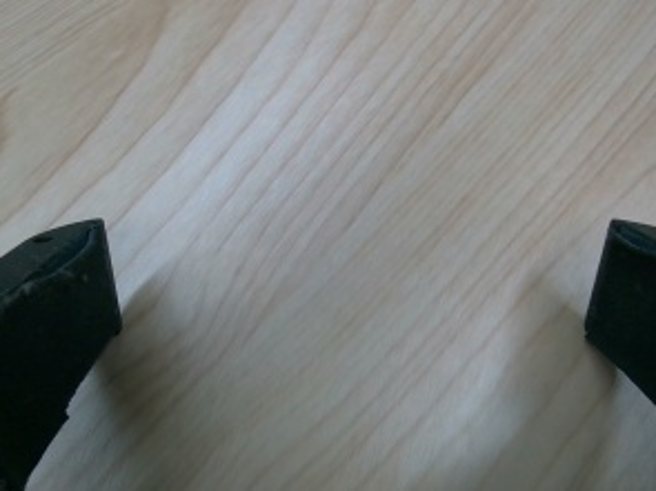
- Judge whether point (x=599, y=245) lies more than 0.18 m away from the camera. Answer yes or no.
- no
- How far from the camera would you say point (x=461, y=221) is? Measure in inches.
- Around 4.1 in.
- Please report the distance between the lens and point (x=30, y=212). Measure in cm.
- 10.3 cm from the camera.
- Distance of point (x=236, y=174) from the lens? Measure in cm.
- Depth: 10.8 cm.
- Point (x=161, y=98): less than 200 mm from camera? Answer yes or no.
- yes
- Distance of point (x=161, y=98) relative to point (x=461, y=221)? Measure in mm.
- My estimate is 76 mm.
